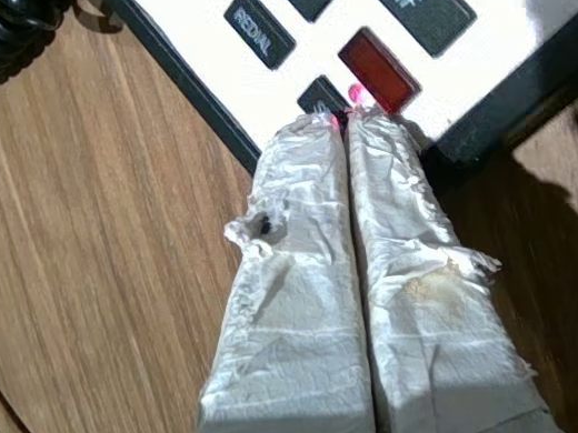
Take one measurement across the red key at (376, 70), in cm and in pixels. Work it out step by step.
Physical size ≈ 1.5 cm
Opposite edges: (350, 39), (406, 104)
Size in pixels = √((406 − 350)² + (104 − 39)²) = 86 px
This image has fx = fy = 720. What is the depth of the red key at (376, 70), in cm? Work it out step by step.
Distance from the camera = focal length × physical size ÷ size in pixels = 720 × 1.5 ÷ 86 = 12.6 cm
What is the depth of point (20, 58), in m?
0.21
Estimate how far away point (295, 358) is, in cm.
7.8
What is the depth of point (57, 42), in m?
0.20
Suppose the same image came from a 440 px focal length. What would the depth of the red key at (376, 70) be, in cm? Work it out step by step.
Distance from the camera = focal length × physical size ÷ size in pixels = 440 × 1.5 ÷ 86 = 7.7 cm
